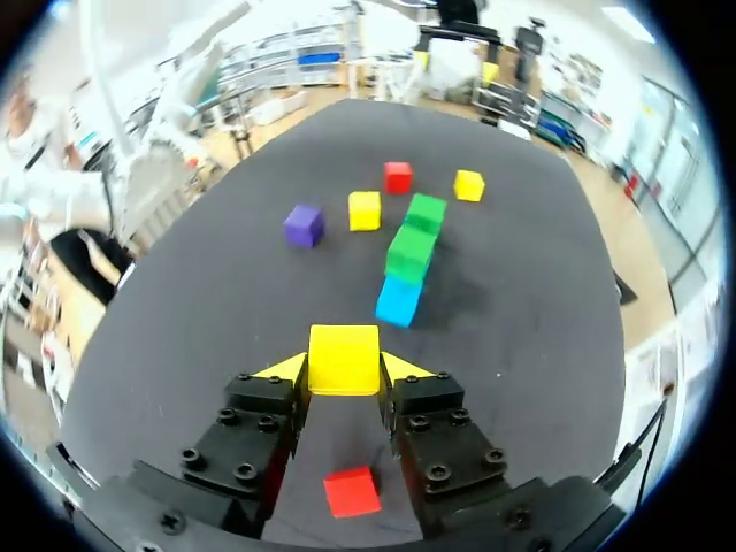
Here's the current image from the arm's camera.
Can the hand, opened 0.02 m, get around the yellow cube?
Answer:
No.
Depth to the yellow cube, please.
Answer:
0.100 m.
